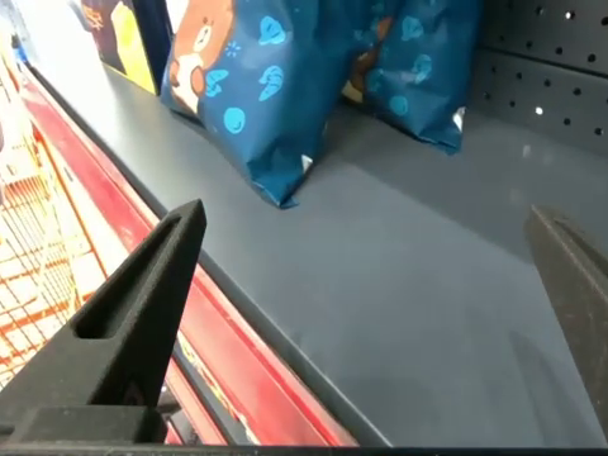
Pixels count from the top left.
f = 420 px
**Question:** Need to know how much deeper the surface at (447, 238) is than the surface at (442, 335). Tell me briefly.
**Answer:** Close to 5.4cm.

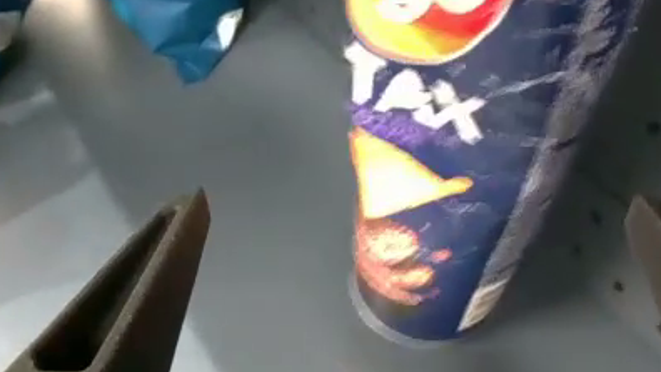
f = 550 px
**Question:** Need to know how much deeper the surface at (286, 137) is than the surface at (316, 356). Tell me briefly.
**Answer:** Close to 9.3cm.

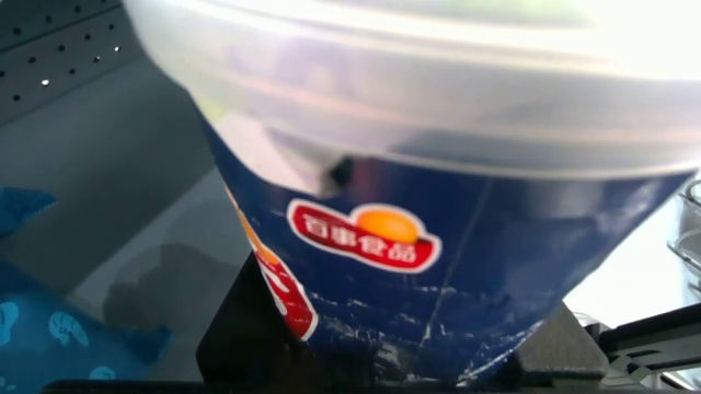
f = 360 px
**Question:** Need to know how much deeper the surface at (76, 72) is than the surface at (125, 252). Tell me briefly.
**Answer:** Close to 6.7cm.

